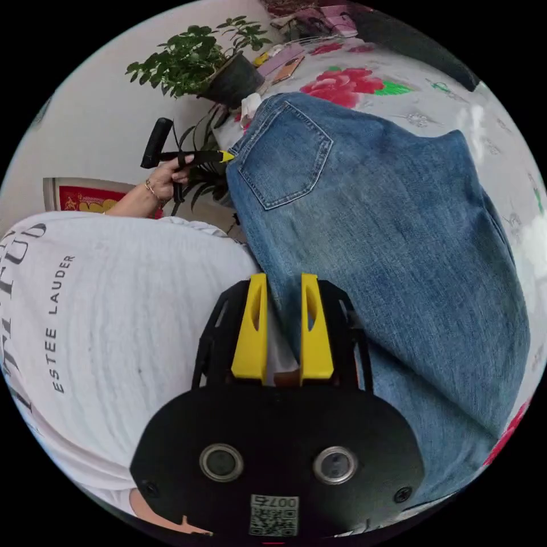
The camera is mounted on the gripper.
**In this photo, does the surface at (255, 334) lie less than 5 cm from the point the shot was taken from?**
no

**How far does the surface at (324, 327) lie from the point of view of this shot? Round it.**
The camera is 8 cm from the surface at (324, 327).

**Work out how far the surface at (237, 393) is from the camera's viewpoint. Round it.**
I'd estimate 5 cm.

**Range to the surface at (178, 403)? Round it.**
It's roughly 4 cm from the lens.

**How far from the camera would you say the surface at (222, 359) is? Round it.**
Somewhere near 6 cm.

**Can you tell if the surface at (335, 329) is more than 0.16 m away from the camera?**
no

